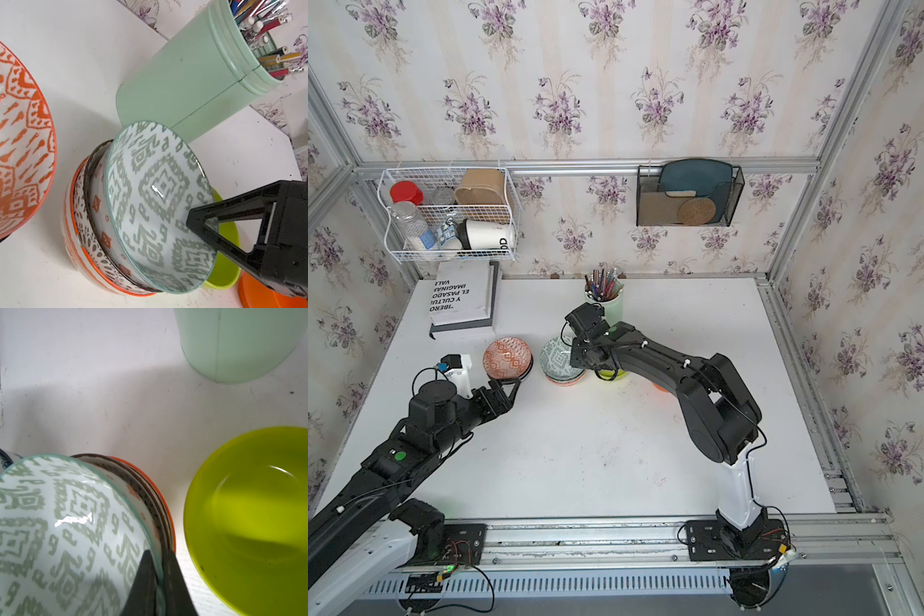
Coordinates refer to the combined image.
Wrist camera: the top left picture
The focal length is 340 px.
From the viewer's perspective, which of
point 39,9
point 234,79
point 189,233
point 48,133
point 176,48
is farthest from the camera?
point 39,9

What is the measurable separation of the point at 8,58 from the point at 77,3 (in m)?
0.283

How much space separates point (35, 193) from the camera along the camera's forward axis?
193mm

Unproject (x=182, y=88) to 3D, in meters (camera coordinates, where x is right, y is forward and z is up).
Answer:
(0.026, 0.366, 0.060)

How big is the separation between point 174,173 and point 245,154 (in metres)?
0.385

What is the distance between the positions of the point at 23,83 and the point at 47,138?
0.034 metres

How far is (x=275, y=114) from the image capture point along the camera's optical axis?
2.898 ft

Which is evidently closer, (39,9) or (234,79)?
(234,79)

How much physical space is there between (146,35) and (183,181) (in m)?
0.330

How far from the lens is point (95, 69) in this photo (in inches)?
16.70

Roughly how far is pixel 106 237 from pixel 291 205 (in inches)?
4.45

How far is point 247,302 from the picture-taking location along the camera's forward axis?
1.373ft

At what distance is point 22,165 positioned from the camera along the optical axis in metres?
0.211

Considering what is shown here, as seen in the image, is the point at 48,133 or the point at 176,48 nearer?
the point at 48,133

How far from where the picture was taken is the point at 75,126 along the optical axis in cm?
35.6

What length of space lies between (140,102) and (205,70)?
8.3cm

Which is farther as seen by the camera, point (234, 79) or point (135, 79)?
point (135, 79)

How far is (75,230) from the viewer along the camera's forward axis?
0.227 meters

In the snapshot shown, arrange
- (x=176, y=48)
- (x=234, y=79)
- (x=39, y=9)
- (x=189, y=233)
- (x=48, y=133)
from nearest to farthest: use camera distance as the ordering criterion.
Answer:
1. (x=48, y=133)
2. (x=189, y=233)
3. (x=234, y=79)
4. (x=176, y=48)
5. (x=39, y=9)

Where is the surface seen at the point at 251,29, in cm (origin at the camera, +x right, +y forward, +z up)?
(8.3, 33.5, 10.0)

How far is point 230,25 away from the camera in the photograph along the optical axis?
335 millimetres

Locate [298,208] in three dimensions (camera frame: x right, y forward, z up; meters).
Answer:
(0.084, 0.214, -0.032)

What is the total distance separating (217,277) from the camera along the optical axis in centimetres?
36.0
